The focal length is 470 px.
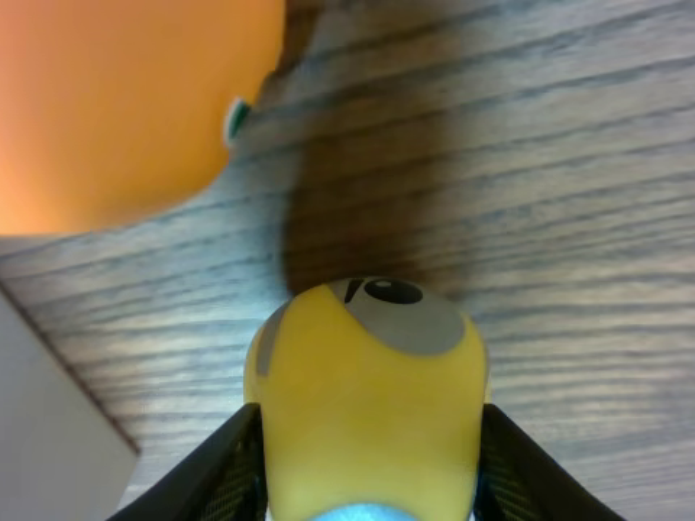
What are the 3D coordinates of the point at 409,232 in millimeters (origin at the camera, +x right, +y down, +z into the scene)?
(16, -7, 119)

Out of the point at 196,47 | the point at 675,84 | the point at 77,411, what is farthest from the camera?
the point at 77,411

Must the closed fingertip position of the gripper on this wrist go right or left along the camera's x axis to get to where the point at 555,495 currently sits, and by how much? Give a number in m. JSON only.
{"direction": "right", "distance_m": 0.023}

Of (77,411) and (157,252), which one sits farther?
(77,411)

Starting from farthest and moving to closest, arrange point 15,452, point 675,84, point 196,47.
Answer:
point 15,452, point 675,84, point 196,47

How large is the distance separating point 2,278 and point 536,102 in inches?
5.62

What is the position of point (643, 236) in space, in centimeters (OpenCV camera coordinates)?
(7.7, -0.6, 11.8)

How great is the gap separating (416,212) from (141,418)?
0.367ft

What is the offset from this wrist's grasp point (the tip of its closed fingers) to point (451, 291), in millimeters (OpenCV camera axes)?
(25, -26, 33)

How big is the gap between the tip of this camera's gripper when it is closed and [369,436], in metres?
0.020

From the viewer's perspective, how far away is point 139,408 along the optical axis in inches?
5.96

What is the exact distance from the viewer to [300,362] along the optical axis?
8.6 cm

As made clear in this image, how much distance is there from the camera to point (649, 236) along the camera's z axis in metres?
0.118

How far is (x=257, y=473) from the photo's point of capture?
0.087 metres

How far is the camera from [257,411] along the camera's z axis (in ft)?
0.291

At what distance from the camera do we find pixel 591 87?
0.101 m

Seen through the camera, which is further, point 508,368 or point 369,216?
point 508,368

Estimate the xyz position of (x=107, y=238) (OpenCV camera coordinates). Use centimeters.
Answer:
(-6.1, -0.6, 12.1)

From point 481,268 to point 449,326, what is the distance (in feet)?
0.128

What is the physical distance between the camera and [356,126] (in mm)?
106

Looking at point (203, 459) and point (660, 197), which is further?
point (660, 197)

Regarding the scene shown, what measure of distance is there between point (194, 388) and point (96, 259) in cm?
4.9

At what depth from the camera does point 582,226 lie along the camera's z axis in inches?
4.60

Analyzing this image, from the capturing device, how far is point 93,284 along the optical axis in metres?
0.129

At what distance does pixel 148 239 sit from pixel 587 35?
11.2cm

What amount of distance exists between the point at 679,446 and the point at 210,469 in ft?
0.547

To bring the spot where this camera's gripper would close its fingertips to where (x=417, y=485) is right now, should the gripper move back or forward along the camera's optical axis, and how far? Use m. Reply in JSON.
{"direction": "back", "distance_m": 0.020}
